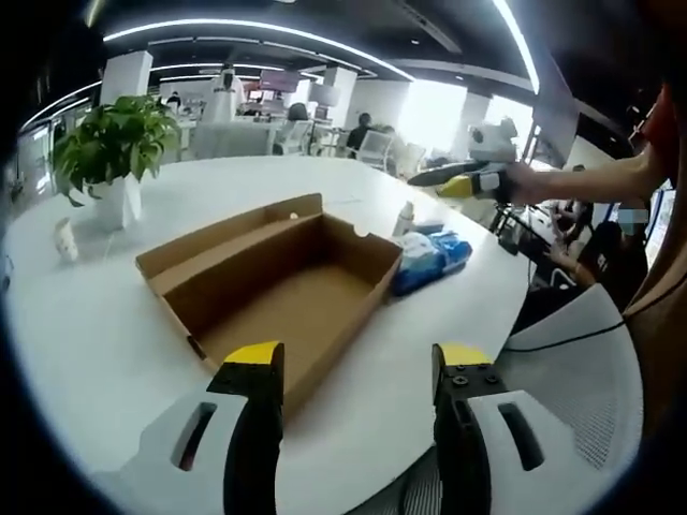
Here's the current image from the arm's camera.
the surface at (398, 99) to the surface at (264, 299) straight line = 6.23 meters
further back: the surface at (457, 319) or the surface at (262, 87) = the surface at (262, 87)
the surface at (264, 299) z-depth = 0.30 meters
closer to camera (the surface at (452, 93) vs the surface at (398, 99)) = the surface at (452, 93)
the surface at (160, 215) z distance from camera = 0.40 meters
